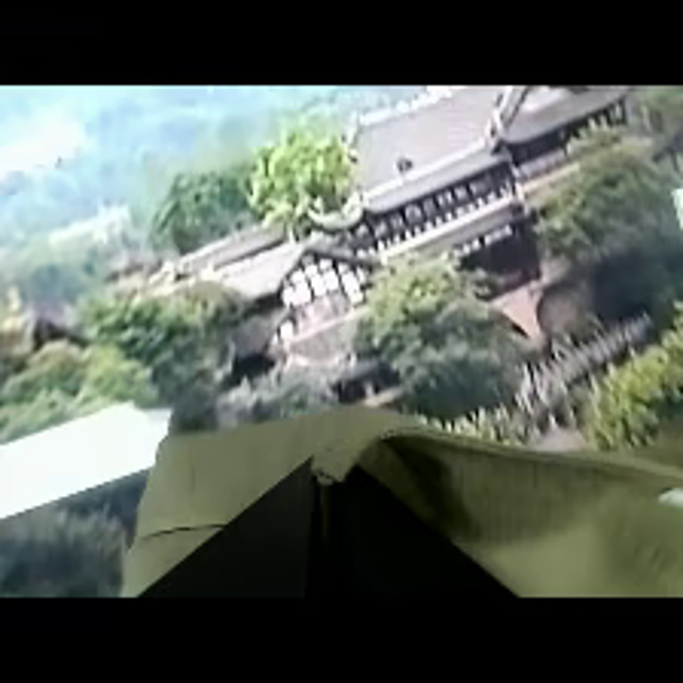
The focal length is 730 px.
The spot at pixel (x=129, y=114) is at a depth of 144 mm.
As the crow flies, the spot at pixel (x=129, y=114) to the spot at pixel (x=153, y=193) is 16 mm.
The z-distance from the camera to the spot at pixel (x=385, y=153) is 151 mm.
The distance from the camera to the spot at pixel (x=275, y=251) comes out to 151 mm.
